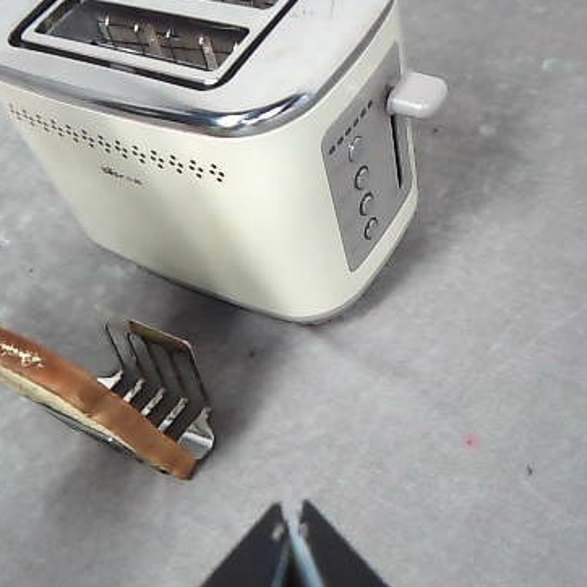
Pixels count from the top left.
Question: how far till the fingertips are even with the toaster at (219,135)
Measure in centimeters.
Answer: Close to 27.1 cm.

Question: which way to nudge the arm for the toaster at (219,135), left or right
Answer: Left, that's it.

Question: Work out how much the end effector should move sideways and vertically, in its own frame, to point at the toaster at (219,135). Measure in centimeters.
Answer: Go 3.5 cm to the left and 5.4 cm up.

